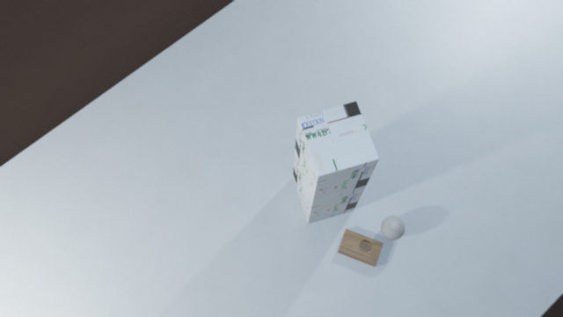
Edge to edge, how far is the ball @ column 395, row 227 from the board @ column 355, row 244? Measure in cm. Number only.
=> 1.0
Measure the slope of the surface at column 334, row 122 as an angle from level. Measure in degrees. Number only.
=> 0
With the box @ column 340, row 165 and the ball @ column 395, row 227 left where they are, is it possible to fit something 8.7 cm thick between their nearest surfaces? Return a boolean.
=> false
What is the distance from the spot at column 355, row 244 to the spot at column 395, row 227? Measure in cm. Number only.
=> 7.1
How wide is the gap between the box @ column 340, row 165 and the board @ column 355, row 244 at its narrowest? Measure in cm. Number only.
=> 2.7
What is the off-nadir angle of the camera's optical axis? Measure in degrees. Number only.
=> 20
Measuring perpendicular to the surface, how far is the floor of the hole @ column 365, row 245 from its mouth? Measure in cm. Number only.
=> 0.8
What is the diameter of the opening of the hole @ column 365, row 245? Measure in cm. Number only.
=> 2.0
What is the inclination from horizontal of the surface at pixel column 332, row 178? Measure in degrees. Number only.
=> 90
